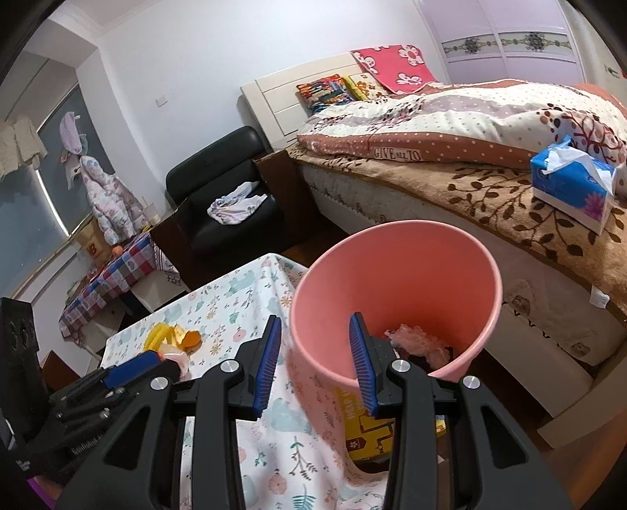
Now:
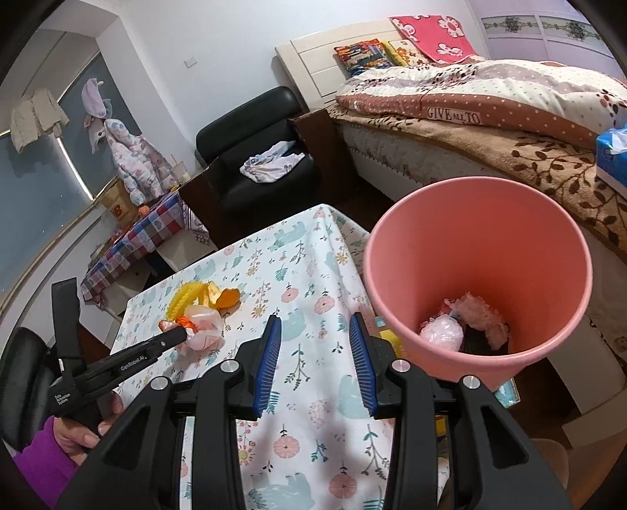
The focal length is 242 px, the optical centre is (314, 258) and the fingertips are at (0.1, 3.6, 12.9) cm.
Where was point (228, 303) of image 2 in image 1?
[192, 343]
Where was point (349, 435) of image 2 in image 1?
[280, 444]
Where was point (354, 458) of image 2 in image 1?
[284, 461]
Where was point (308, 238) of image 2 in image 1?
[255, 286]
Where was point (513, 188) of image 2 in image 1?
[437, 228]
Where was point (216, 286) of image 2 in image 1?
[181, 329]
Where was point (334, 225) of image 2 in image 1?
[280, 272]
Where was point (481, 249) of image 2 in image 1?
[411, 284]
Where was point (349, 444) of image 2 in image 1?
[281, 451]
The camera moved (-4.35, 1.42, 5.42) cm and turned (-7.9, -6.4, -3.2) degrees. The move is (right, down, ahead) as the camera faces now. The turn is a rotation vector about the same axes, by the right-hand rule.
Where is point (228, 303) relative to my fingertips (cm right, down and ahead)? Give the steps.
Same point in image 1: (192, 343)
Lens distortion: too large to triangulate
Estimated depth ≈ 29.3 cm
Right of the camera ≈ -11.0 cm
Down from the camera ≈ 5.7 cm
Offset = (right, down, depth) - fingertips = (-11.0, 5.7, 29.3) - (0.1, 3.6, 12.9) = (-11.1, 2.1, 16.4) cm
Between the fingers? no
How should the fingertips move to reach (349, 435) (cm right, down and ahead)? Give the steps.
Same point in image 1: (280, 444)
Lens distortion: too large to triangulate
Estimated depth ≈ 13.4 cm
Right of the camera ≈ 2.4 cm
Down from the camera ≈ 12.3 cm
Offset = (right, down, depth) - fingertips = (2.4, 12.3, 13.4) - (0.1, 3.6, 12.9) = (2.3, 8.7, 0.5) cm
Between the fingers? no
